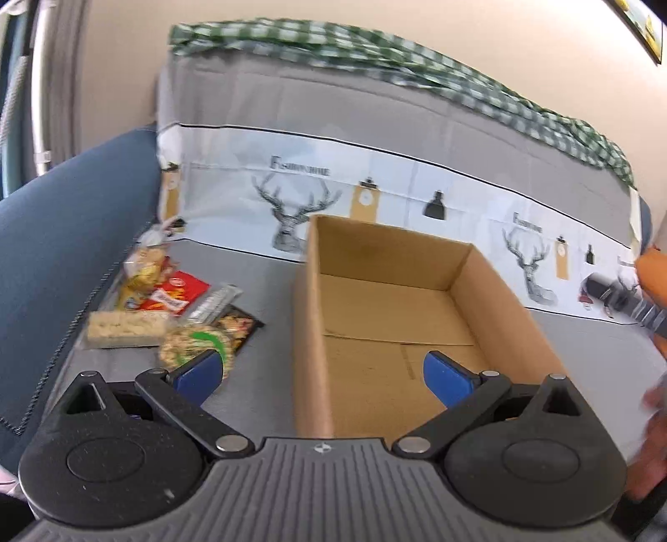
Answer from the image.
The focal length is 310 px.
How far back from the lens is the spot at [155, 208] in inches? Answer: About 20 inches.
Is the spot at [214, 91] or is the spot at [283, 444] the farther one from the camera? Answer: The spot at [214, 91].
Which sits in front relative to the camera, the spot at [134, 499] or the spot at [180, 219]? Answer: The spot at [134, 499].
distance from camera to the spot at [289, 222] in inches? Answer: About 25 inches.
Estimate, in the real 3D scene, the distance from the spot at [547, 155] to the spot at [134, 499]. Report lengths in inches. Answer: About 39 inches.
